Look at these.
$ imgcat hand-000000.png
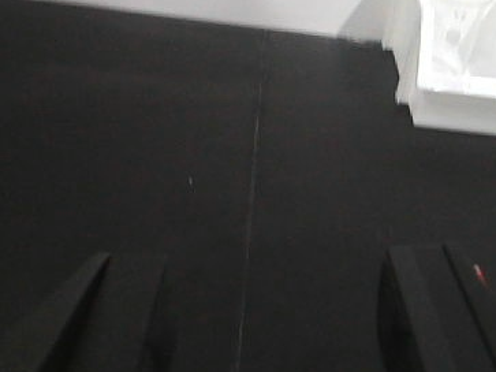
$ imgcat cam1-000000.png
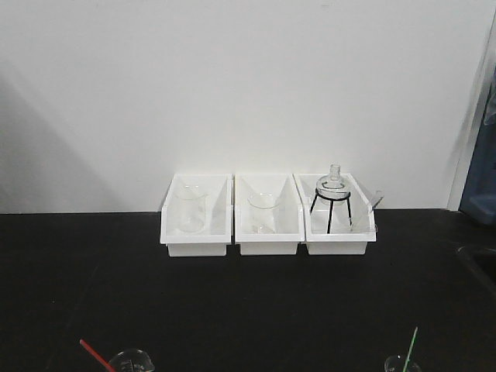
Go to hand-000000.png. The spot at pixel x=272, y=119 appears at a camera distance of 61.2 centimetres.
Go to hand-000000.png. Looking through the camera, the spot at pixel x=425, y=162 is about 58.0 centimetres away.
